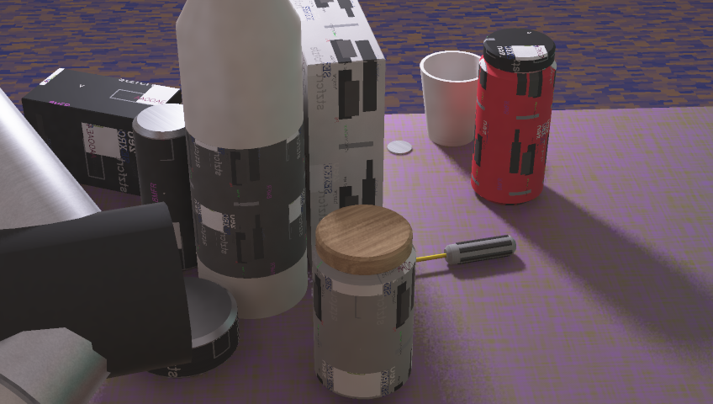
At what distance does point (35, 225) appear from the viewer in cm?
62.1

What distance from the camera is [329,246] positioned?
75.4 cm

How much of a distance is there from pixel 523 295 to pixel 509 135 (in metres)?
0.147

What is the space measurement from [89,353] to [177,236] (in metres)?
0.320

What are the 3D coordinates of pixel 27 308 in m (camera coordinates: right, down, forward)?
(-0.171, 0.055, 0.589)

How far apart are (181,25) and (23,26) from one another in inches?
100.34

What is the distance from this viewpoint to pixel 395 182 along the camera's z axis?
105.8 cm

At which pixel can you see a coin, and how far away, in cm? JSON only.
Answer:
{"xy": [399, 147], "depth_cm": 110.7}

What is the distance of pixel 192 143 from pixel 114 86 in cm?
24.9

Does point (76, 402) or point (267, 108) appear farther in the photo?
point (267, 108)

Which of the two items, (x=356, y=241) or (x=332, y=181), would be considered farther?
(x=332, y=181)

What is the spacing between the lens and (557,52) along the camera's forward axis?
9.989ft

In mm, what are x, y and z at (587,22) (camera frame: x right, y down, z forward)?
(653, -508, 3207)

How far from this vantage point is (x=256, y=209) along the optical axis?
2.739 ft

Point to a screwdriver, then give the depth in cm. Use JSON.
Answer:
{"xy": [476, 250], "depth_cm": 94.4}

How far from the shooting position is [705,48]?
10.069 feet

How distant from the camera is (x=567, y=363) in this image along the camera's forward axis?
2.785ft

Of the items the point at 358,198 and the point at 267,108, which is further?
the point at 358,198

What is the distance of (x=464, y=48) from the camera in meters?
3.064
